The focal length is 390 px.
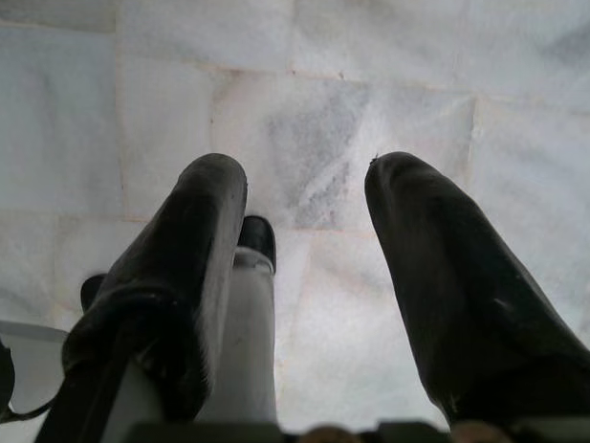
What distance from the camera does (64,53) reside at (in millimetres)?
597

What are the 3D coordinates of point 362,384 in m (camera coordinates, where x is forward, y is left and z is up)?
(0.676, -0.119, -0.285)

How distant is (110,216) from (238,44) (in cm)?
34.7

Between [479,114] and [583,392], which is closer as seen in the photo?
[583,392]

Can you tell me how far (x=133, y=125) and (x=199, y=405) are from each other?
0.608 meters

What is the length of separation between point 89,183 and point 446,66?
2.022 feet

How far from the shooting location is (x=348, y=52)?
62.1 centimetres

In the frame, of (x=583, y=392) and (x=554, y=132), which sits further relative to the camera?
(x=554, y=132)

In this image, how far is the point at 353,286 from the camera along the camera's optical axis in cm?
65.8

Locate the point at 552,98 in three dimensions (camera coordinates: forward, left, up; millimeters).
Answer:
(647, -441, 212)

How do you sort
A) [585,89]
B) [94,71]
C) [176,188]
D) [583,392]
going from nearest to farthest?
1. [583,392]
2. [176,188]
3. [94,71]
4. [585,89]

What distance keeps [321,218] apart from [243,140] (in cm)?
18.3

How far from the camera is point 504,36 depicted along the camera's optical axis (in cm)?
63.4

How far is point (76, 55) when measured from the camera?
1.963 ft

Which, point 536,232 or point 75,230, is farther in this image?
point 536,232

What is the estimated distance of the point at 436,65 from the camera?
63.1 centimetres

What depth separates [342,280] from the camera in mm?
656

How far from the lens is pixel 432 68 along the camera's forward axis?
0.631 m

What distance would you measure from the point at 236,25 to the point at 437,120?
363 mm

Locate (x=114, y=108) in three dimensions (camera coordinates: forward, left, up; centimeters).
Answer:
(60.9, 28.8, 18.0)

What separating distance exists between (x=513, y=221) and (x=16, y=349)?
71.6 centimetres

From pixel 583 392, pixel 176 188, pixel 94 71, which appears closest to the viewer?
pixel 583 392

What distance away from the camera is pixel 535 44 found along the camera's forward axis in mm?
638
